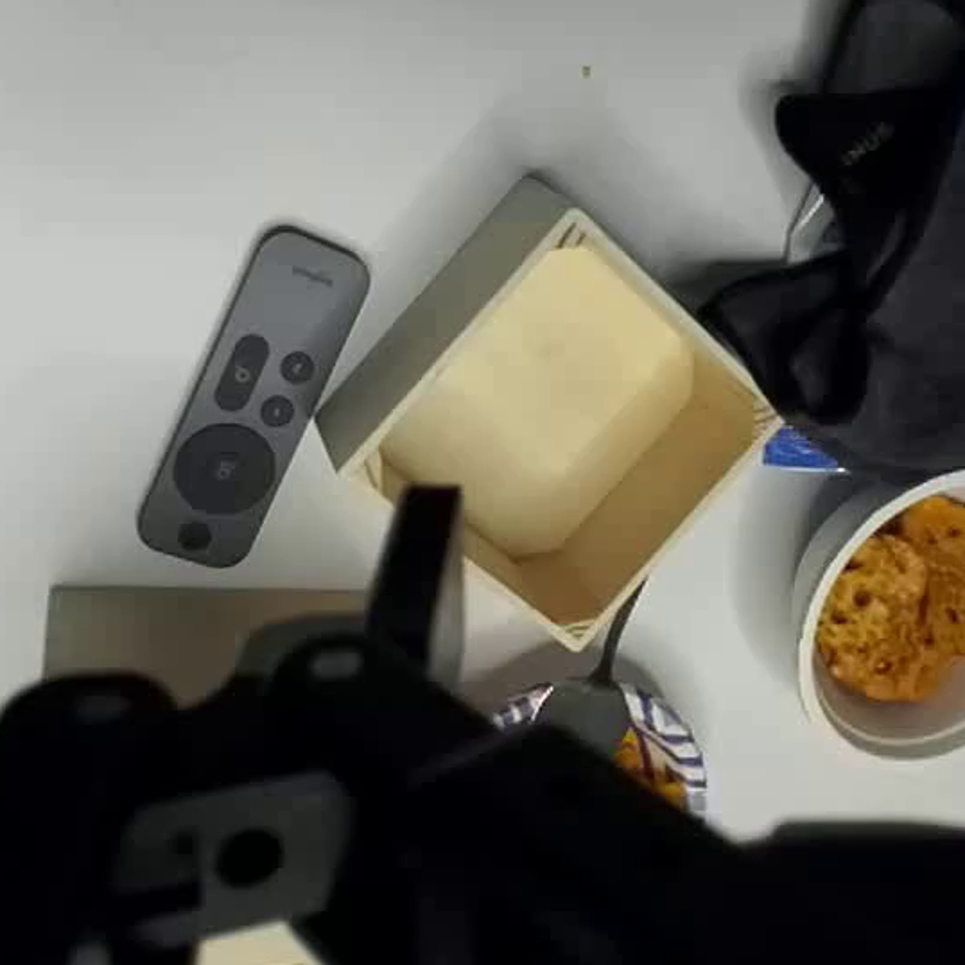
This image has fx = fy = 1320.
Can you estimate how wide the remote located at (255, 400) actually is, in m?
Probably around 0.046 meters.

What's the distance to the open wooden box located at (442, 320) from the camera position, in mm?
I'd say 507 millimeters.

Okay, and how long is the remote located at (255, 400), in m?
Around 0.144 meters long.

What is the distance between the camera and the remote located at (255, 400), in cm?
52.3 centimeters, roughly.

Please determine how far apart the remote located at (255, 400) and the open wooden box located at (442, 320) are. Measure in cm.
About 8.3 centimeters, straight-line.

